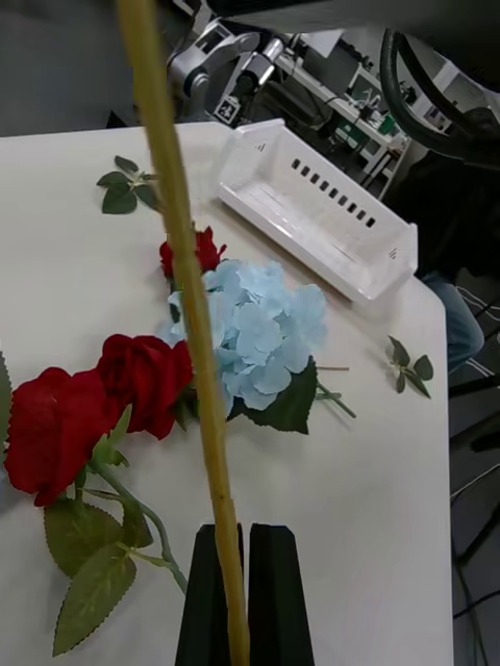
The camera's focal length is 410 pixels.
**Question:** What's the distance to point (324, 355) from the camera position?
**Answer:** 57 centimetres.

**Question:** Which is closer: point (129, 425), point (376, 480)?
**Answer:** Point (129, 425).

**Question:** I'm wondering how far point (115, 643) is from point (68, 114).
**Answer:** 260 centimetres.

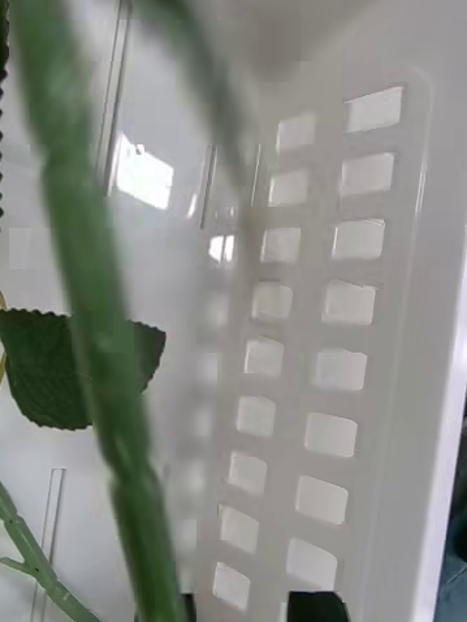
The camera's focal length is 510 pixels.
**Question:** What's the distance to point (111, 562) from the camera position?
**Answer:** 20 centimetres.

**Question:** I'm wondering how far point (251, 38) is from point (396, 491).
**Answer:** 20 centimetres.

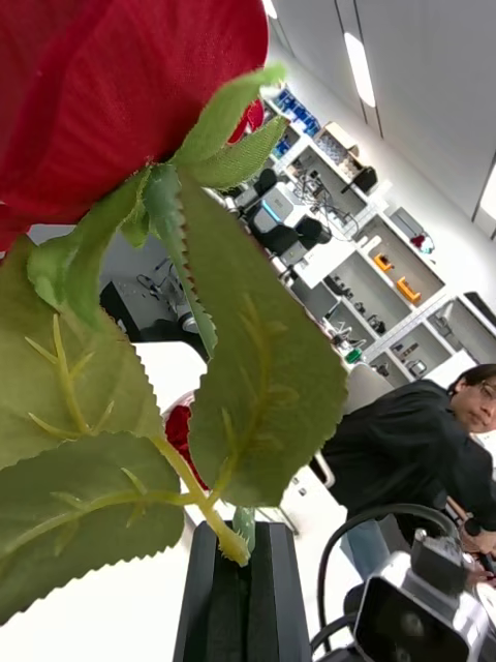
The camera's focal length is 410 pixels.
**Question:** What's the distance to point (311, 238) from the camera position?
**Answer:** 207 centimetres.

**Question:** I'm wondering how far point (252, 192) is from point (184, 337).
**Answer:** 95 centimetres.

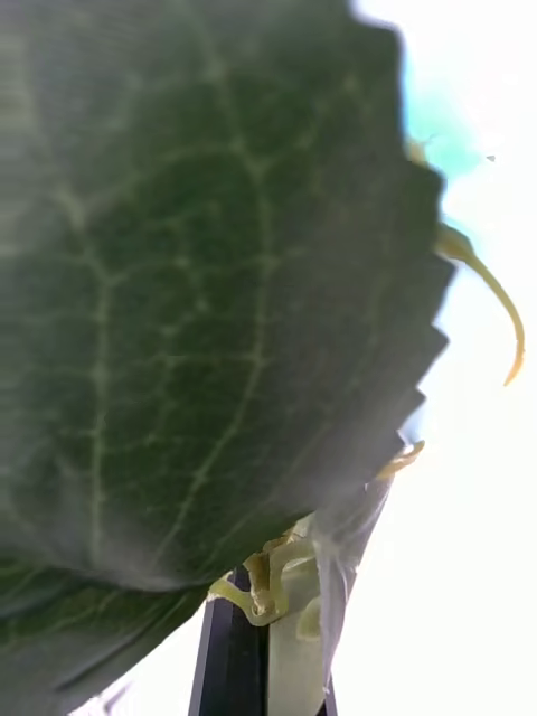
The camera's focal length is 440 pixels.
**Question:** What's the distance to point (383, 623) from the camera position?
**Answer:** 38 centimetres.

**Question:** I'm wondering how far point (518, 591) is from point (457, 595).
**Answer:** 5 centimetres.

